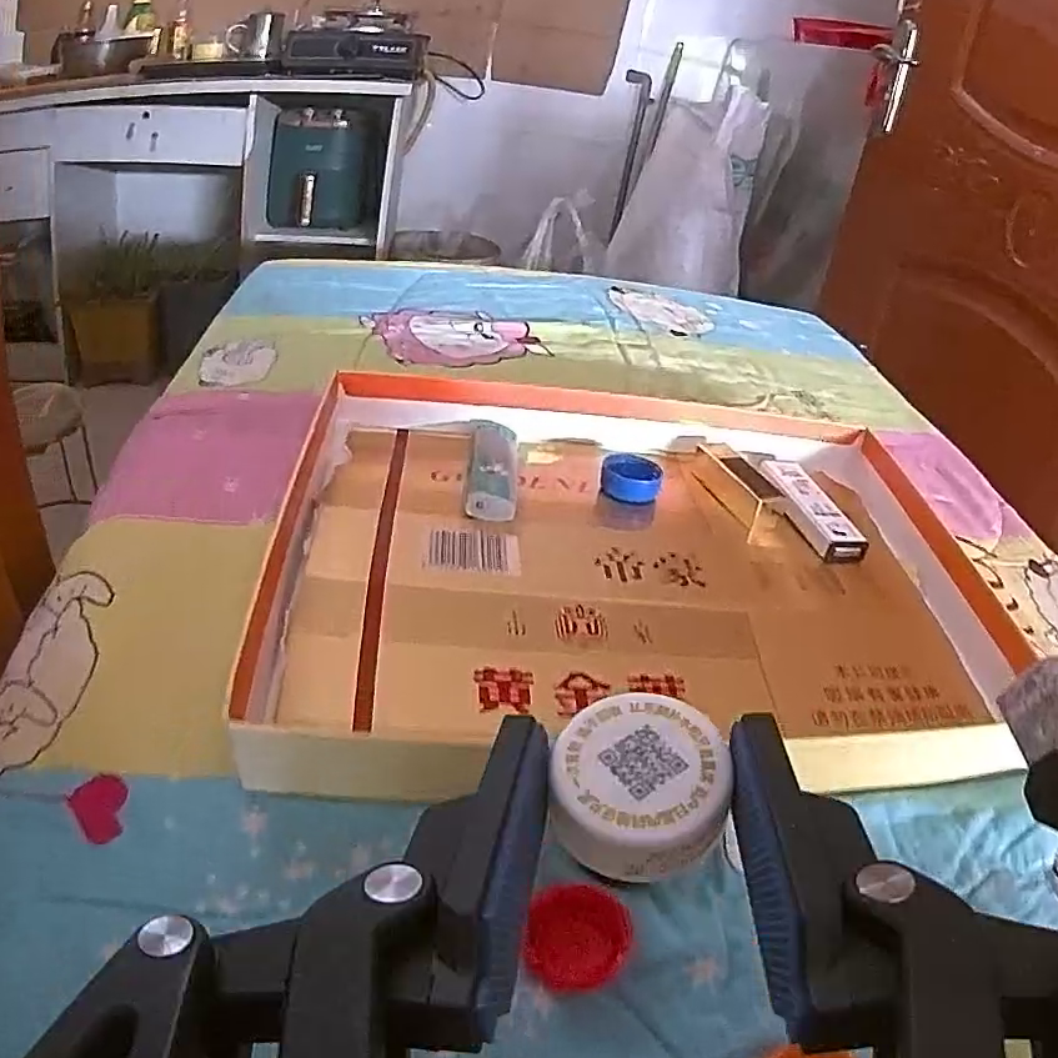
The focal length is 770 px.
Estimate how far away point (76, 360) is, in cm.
148.2
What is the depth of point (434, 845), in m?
0.09
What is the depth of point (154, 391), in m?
1.55
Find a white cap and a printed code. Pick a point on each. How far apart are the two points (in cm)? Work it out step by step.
White cap: at (638, 767), depth ~ 11.6 cm
Printed code: at (451, 547), depth ~ 30.4 cm
Offset across the image ~ 8.3 cm
Depth offset = 30.4 - 11.6 = 18.8 cm
Distance = sqrt(offset across the image**2 + depth offset**2) = sqrt(8.3**2 + 18.8**2) = 20.6 cm
